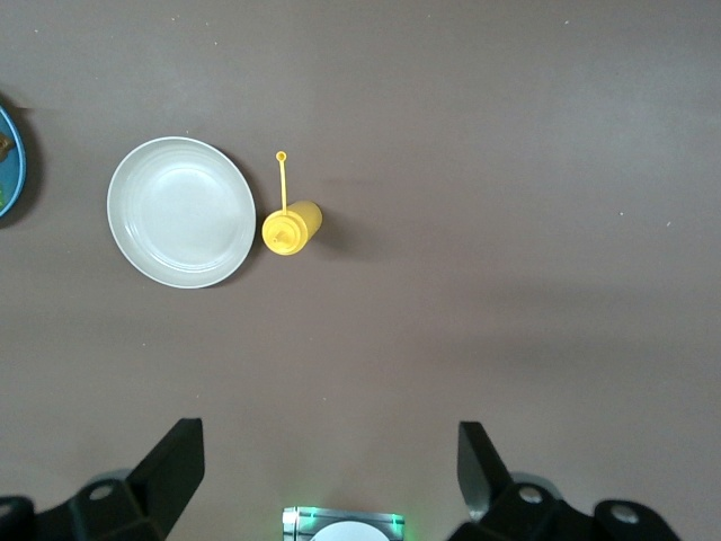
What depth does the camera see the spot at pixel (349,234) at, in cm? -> 58.8 centimetres
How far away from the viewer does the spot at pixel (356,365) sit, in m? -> 0.633 metres
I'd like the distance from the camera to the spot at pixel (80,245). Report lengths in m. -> 0.607 metres
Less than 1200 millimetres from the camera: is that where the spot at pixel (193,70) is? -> yep
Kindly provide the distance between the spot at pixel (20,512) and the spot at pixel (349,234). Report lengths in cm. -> 50.4 centimetres
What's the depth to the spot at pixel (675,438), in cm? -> 63.9 centimetres
